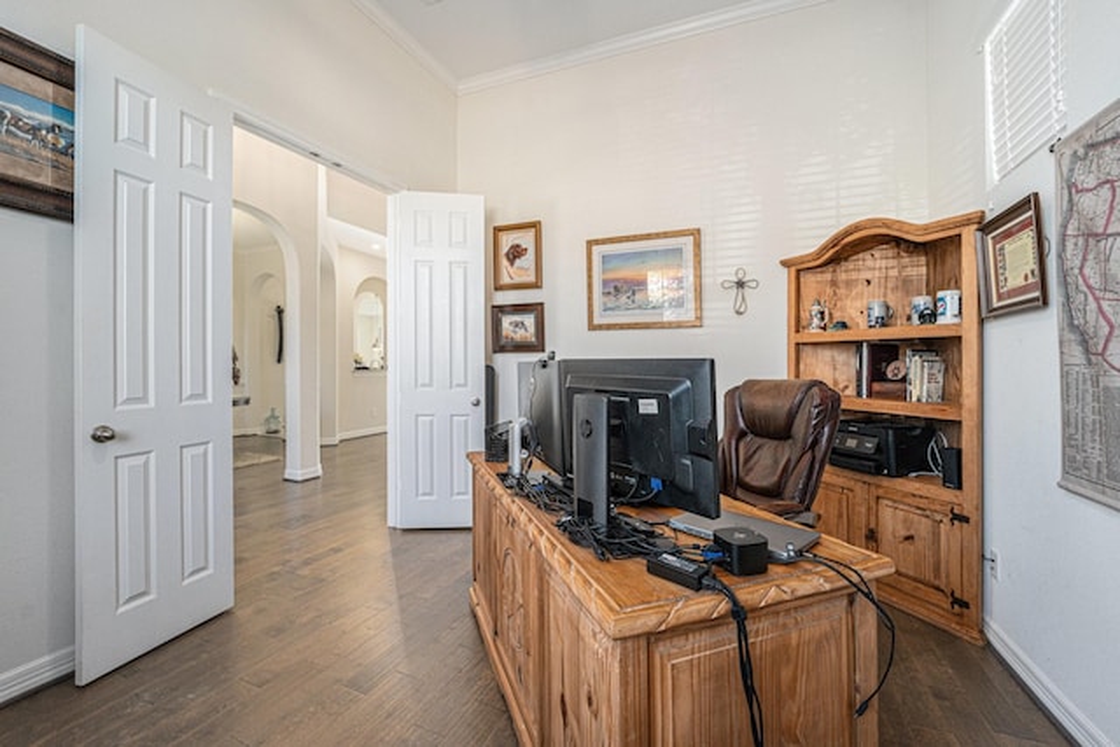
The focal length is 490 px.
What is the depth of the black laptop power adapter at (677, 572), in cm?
95.4
